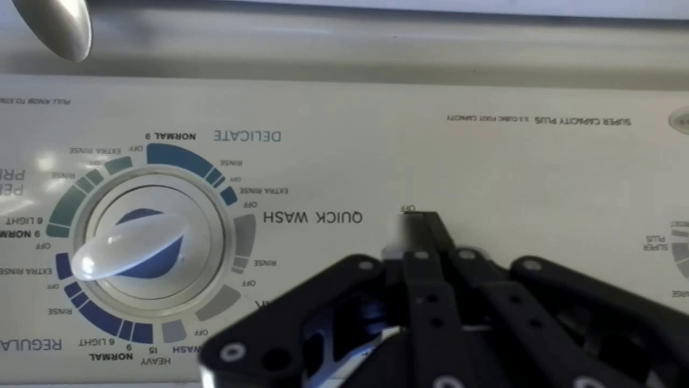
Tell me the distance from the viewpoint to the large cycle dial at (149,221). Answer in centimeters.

15.7

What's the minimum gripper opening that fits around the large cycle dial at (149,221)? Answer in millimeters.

88

